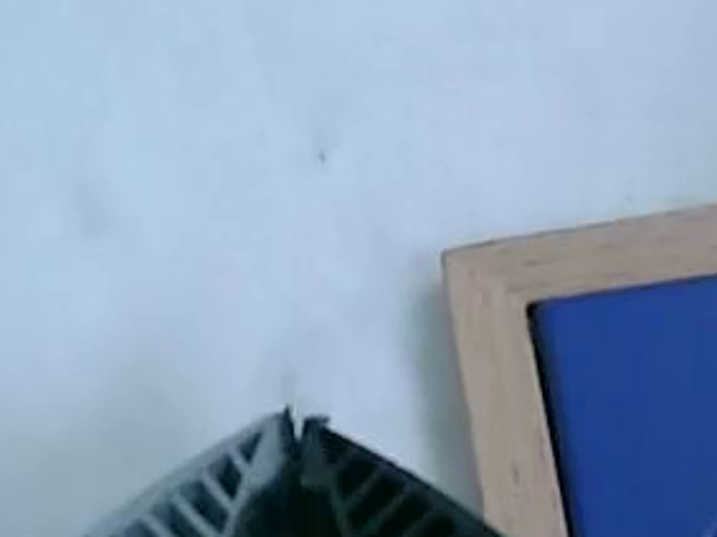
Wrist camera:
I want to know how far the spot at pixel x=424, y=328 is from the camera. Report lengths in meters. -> The depth is 0.160 meters.
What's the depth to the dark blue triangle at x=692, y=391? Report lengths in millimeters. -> The depth is 144 millimeters.
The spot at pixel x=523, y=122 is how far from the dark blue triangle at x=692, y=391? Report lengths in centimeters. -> Straight line: 4.7 centimeters.
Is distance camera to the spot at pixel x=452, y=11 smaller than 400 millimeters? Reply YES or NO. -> YES
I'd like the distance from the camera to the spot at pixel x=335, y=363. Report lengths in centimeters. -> About 16.0 centimeters.
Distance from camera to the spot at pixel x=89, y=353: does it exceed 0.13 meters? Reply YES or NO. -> YES
